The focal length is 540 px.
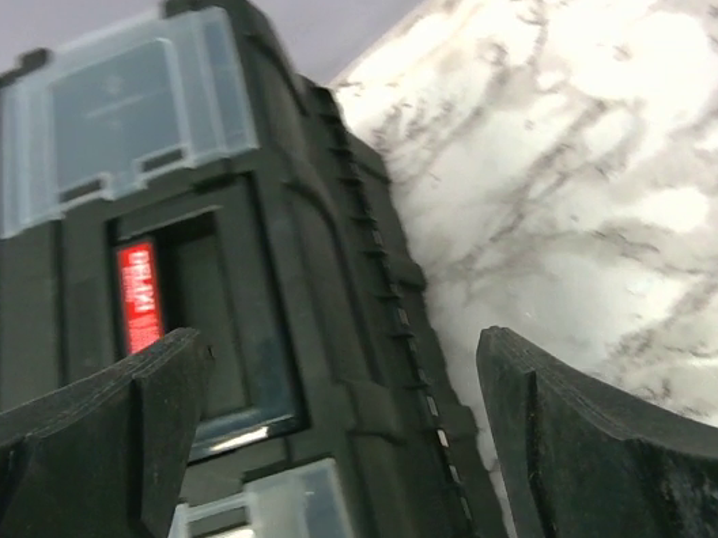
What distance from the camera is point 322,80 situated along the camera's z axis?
54.7 cm

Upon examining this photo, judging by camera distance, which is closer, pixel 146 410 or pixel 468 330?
pixel 146 410

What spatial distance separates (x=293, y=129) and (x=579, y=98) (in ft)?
0.740

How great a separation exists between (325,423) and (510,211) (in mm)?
252

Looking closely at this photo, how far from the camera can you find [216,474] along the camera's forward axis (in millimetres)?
214

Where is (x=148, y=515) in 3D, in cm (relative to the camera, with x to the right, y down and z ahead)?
(-4.1, 4.9, 10.4)

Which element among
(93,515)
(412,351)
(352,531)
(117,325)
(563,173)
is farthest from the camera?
(563,173)

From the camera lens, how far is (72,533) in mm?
78

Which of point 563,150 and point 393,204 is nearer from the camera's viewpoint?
point 563,150

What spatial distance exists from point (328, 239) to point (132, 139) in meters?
0.115

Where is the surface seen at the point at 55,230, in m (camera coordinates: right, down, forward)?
(-0.151, -0.019, 0.265)

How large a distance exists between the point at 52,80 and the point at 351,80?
0.294 meters

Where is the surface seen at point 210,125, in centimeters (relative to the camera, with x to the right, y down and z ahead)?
(-7.6, -7.3, 27.4)

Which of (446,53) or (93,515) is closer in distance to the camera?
(93,515)

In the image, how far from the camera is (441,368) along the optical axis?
396 mm

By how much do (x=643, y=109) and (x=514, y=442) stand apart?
12.97 inches

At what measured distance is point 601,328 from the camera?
35.0cm

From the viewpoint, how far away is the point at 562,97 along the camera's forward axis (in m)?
0.397

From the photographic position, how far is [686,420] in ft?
0.277

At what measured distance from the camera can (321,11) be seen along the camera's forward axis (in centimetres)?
47.9

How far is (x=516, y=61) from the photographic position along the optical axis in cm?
42.5

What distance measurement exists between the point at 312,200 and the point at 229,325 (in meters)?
0.076

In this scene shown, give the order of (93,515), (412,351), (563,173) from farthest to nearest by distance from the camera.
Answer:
(563,173) > (412,351) > (93,515)
